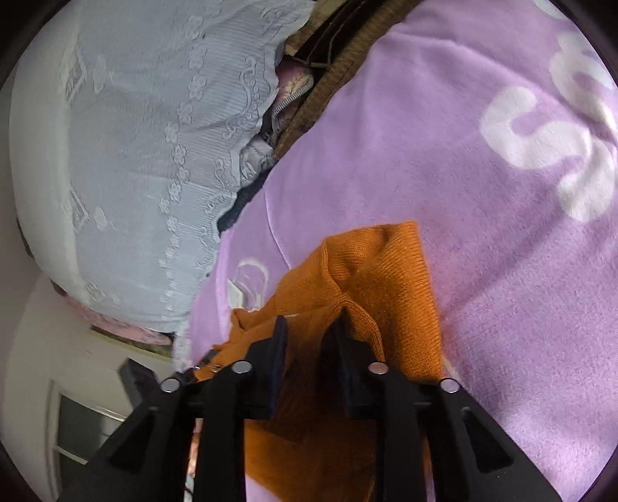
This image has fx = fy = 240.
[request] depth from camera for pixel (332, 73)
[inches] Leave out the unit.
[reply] 11.5
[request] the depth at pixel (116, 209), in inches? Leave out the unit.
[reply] 19.3
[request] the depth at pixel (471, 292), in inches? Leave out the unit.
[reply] 2.8
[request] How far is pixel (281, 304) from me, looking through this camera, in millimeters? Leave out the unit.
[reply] 176
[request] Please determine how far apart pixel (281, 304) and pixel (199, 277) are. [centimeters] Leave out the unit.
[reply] 63.7
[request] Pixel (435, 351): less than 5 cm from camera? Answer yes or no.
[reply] no
